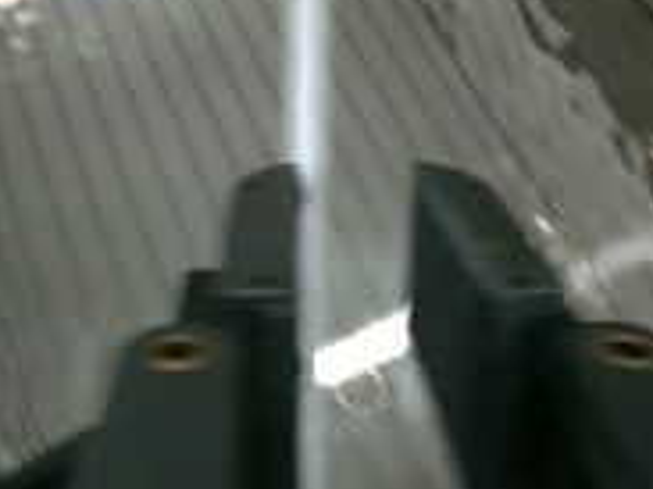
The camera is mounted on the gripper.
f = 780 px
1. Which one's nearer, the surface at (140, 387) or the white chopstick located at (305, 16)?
The surface at (140, 387).
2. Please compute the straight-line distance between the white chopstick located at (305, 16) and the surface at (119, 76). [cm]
Around 6.2 cm.
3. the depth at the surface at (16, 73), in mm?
Around 225 mm.
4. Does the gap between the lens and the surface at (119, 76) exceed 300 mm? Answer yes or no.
No.
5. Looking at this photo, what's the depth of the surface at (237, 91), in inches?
Around 9.0 in.
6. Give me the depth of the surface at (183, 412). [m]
Around 0.064 m.
